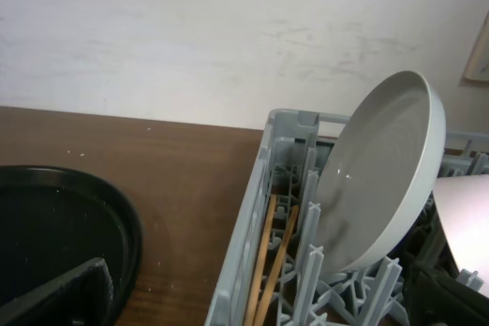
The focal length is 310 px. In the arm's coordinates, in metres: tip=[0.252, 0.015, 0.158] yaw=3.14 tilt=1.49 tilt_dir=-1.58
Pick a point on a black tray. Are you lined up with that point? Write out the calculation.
Black tray: pixel (46, 217)
Spot straight below the gripper: below the picture
Offset right in the picture ≈ -0.235 m
Offset up in the picture ≈ 0.212 m
Picture right, in the arm's axes = (cos(yaw), sin(yaw)) = (cos(3.14), sin(3.14)) = (-1.000, 0.002)
Picture up, in the arm's axes = (-sin(yaw), cos(yaw)) = (-0.002, -1.000)
Move = offset right × picture right + offset up × picture up = -0.235 × (-1.000, 0.002) + 0.212 × (-0.002, -1.000) = (0.235, -0.212) m
Target = tip + move = (0.252, 0.015) + (0.235, -0.212) = (0.487, -0.197) m
Length of the move = √(0.235² + (-0.212)²) = 0.316 m
Lined up (within 0.02 m)? 0.316 ≥ 0.02, so no
